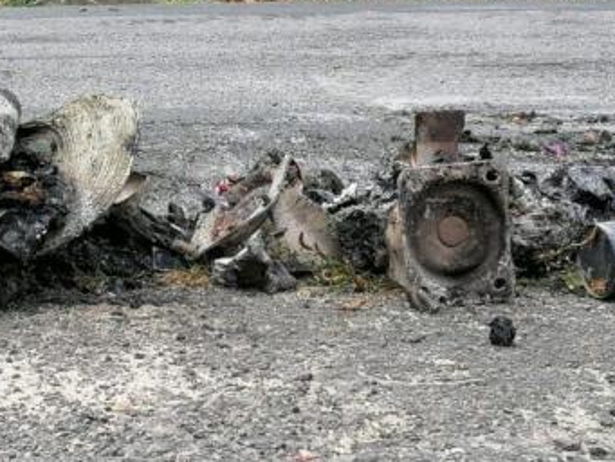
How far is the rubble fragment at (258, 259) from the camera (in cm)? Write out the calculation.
Endpoints: (211, 277), (266, 242)
True size ≈ 17.5 cm
Size in the image = √((266 − 211)² + (277 − 242)²) = 65 px
Focal length ≈ 1540 px
Distance = focal length × true size / size in the image = 1540 × 17.5 / 65 = 414.6 cm
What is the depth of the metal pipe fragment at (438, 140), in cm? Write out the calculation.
Endpoints: (438, 109), (438, 162)
True size ≈ 15.5 cm
Size in the image = 162 − 109 = 53 px
Distance = focal length × true size / size in the image = 1540 × 15.5 / 53 = 450.4 cm
